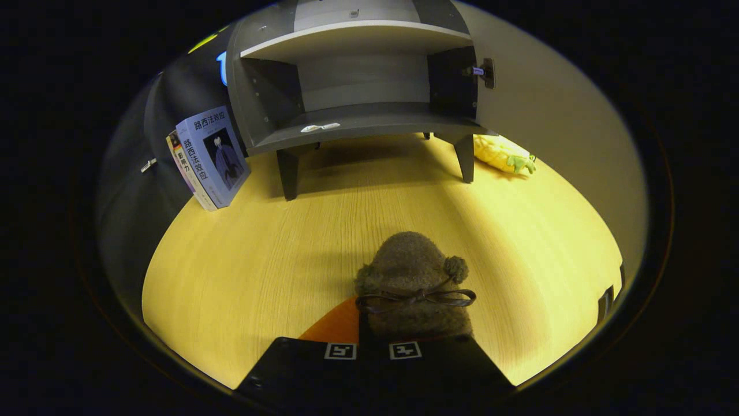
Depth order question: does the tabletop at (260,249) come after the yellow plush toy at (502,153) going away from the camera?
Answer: Nope.
